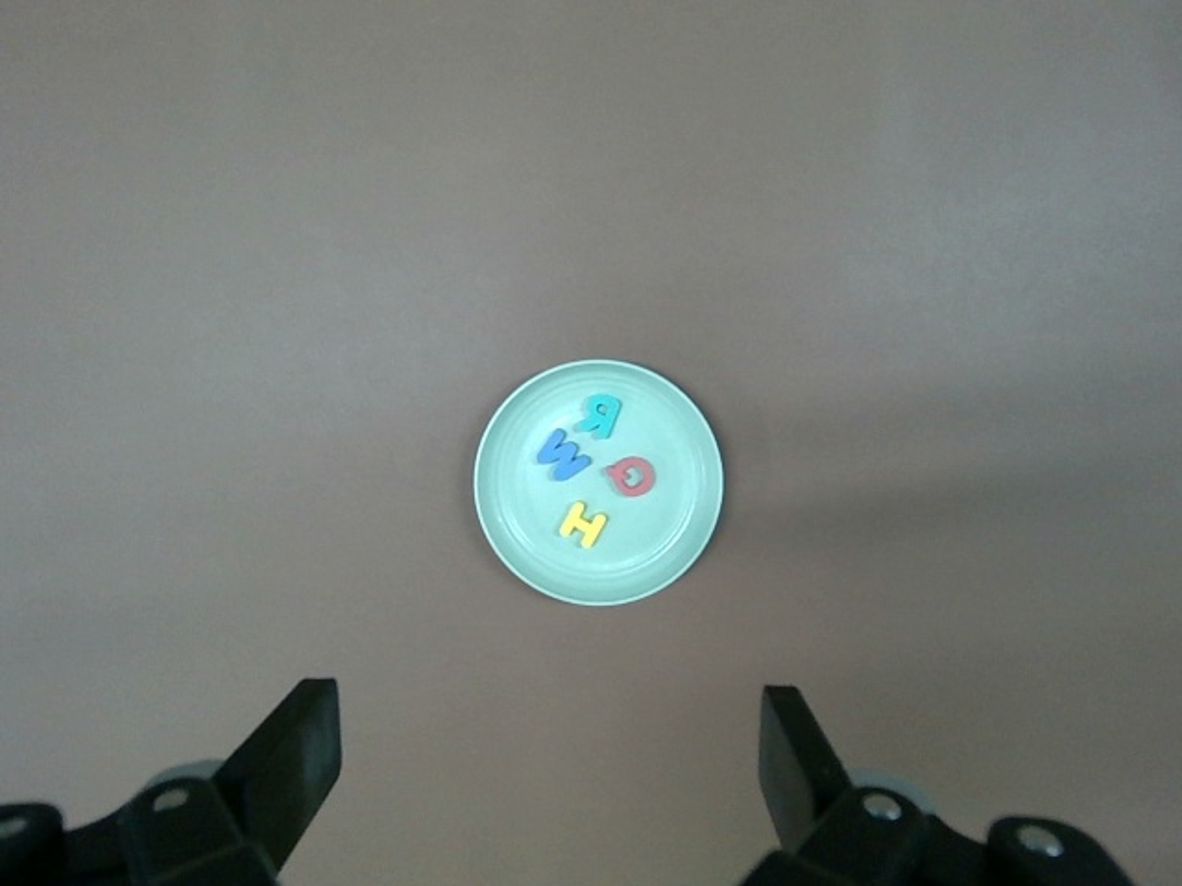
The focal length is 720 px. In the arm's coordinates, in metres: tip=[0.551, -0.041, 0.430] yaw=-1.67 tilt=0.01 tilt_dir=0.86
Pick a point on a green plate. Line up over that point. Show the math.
Green plate: pixel (597, 484)
Where the gripper would land: (590, 483)
Error right in the picture: about 0.006 m
Error up in the picture: about 0.000 m
Picture right, in the arm's axes = (cos(yaw), sin(yaw)) = (cos(-1.67), sin(-1.67)) = (-0.099, -0.995)
Picture up, in the arm's axes = (-sin(yaw), cos(yaw)) = (0.995, -0.099)
Move = error right * picture right + error up * picture up = 0.006 * (-0.099, -0.995) + 0.000 * (0.995, -0.099) = (-0.001, -0.006) m
Target = tip + move = (0.551, -0.041) + (-0.001, -0.006) = (0.550, -0.047) m
Distance to move = sqrt((-0.001)^2 + (-0.006)^2) = 0.006 m
Lined up before the move (within 0.02 m)? 0.006 < 0.02, so yes
